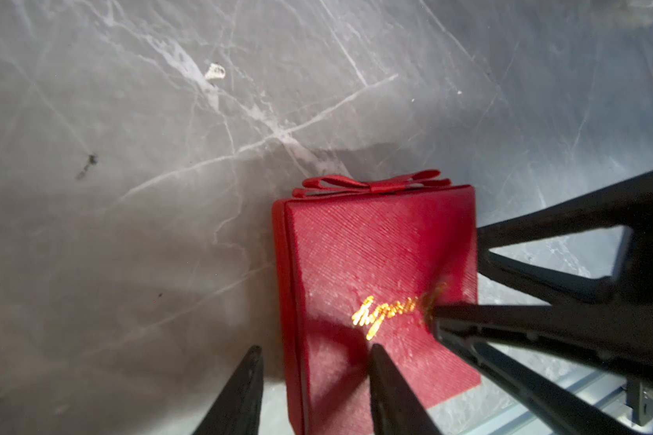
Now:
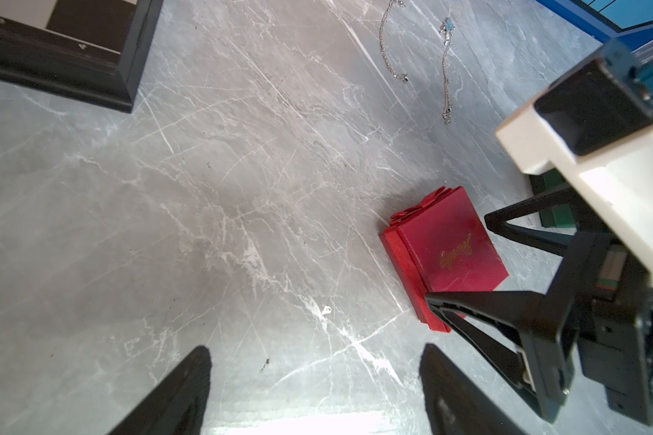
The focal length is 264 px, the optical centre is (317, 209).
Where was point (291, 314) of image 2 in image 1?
[132, 72]
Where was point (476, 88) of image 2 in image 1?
out of view
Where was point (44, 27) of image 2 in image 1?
out of view
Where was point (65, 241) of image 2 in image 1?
out of view
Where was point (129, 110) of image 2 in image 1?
out of view
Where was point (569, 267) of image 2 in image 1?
moved
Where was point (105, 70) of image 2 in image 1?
out of view
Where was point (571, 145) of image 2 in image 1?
moved
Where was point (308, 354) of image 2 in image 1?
[184, 148]
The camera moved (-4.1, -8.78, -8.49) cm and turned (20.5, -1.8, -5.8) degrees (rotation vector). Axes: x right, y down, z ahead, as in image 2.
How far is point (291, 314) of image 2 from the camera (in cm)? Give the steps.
Match in image 1: (132, 72)
Lens distortion: small, but non-square pixels can throw off triangulation
Estimated depth ≈ 19.4 cm
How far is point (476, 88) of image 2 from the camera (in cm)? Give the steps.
Match in image 1: out of view, so can't triangulate
Estimated depth ≈ 34.5 cm
